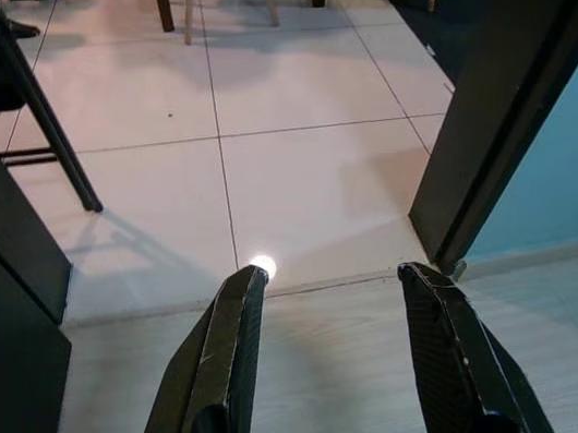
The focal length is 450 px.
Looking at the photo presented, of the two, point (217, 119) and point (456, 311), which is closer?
point (456, 311)

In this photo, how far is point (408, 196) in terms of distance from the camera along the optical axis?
109.7 cm

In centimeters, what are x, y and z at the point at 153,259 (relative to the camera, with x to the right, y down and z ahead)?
(-29.0, 9.0, 97.3)

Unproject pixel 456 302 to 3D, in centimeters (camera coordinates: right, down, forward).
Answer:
(3.3, 1.7, 8.6)

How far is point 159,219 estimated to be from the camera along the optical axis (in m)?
1.04

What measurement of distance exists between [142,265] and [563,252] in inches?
35.70

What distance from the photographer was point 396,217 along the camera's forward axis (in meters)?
1.05

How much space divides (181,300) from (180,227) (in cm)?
18.7

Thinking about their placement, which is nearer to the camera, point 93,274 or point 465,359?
point 465,359

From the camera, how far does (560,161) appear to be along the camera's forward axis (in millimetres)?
699

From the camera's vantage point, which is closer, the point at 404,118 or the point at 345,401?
the point at 345,401

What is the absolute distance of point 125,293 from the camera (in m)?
0.92

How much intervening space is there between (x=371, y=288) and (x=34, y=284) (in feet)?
2.06

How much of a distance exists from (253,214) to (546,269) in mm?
668

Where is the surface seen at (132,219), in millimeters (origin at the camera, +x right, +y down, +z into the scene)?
(-357, 7, 1040)

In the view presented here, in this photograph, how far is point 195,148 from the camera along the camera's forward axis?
119.3 cm

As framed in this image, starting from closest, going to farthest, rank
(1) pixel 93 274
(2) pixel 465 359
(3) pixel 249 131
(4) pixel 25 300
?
(2) pixel 465 359 < (4) pixel 25 300 < (1) pixel 93 274 < (3) pixel 249 131

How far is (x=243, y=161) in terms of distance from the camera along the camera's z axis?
1165 millimetres

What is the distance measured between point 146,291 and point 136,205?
0.784 ft

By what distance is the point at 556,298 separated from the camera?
929mm

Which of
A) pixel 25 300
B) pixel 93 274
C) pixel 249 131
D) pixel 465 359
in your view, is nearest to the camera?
pixel 465 359

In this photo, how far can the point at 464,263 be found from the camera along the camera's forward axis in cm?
90.5

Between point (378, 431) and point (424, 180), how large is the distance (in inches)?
19.56
